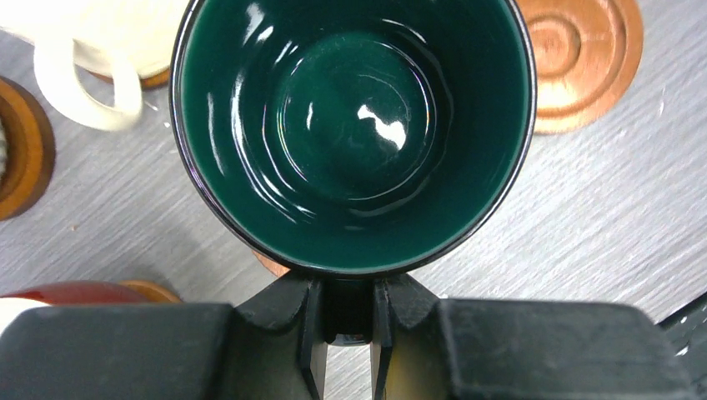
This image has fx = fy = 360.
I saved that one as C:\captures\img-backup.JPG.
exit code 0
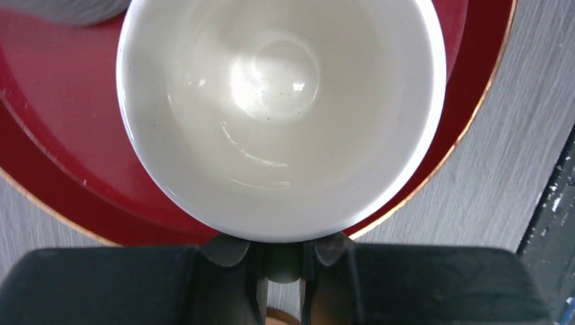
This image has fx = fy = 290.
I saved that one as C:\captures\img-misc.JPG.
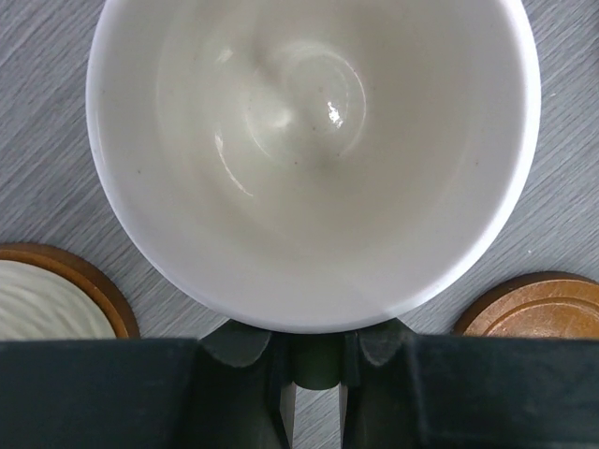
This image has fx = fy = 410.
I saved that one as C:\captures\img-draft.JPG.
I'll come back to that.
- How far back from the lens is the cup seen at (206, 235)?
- around 9.5 cm
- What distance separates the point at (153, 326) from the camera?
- around 22.0 cm
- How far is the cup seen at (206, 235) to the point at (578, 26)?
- around 19.5 cm
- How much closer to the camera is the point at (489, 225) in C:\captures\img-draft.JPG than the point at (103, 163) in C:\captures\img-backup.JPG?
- 18.6 cm
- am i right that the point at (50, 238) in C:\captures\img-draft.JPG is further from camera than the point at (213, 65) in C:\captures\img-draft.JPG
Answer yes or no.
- yes
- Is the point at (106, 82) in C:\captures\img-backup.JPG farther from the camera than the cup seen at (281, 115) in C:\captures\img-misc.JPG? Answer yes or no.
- yes
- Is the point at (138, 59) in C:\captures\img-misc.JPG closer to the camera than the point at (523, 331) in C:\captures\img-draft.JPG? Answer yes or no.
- yes
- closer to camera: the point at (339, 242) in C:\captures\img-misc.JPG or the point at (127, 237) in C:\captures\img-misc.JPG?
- the point at (339, 242) in C:\captures\img-misc.JPG
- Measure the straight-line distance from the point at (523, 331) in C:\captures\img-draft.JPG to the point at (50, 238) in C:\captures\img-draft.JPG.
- around 24.9 cm
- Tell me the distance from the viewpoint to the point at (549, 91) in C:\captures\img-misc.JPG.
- around 18.8 cm
